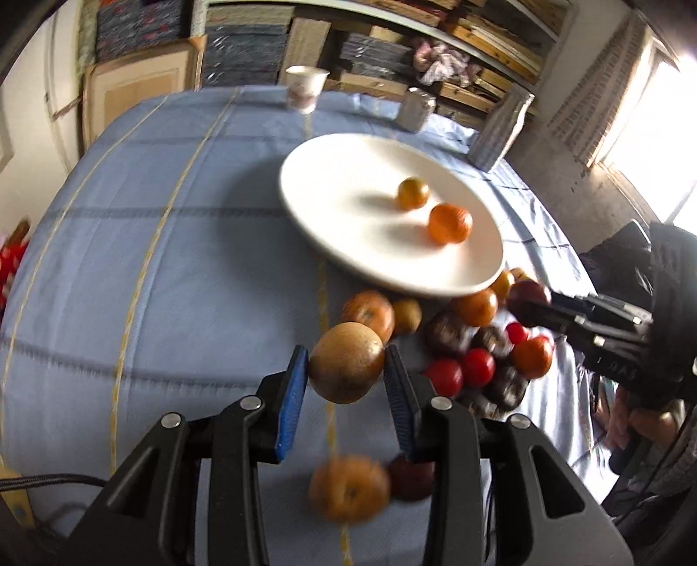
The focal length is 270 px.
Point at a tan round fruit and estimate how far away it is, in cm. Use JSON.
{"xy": [347, 360], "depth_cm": 11.1}
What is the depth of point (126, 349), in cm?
14.5
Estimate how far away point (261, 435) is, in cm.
6.6
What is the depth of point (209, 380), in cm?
15.6
